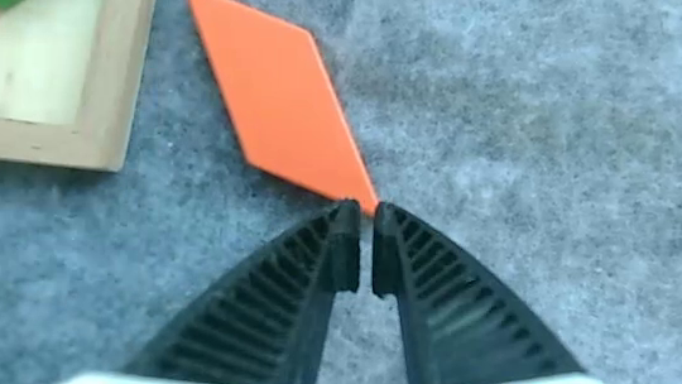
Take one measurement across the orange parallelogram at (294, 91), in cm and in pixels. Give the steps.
Actual size ~ 2.5 cm
Edges: (230, 117), (330, 77)
Apparent size = sqrt((330 - 230)**2 + (117 - 77)**2) = 108 px
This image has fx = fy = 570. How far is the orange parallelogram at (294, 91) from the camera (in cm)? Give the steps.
Depth = focal length * actual size / apparent size = 570 * 2.5 / 108 = 13.2 cm
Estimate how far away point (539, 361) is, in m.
0.08
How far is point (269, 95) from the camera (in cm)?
13.5
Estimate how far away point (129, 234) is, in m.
0.14
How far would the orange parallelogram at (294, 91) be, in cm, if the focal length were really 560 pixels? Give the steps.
Depth = focal length * actual size / apparent size = 560 * 2.5 / 108 = 13.0 cm
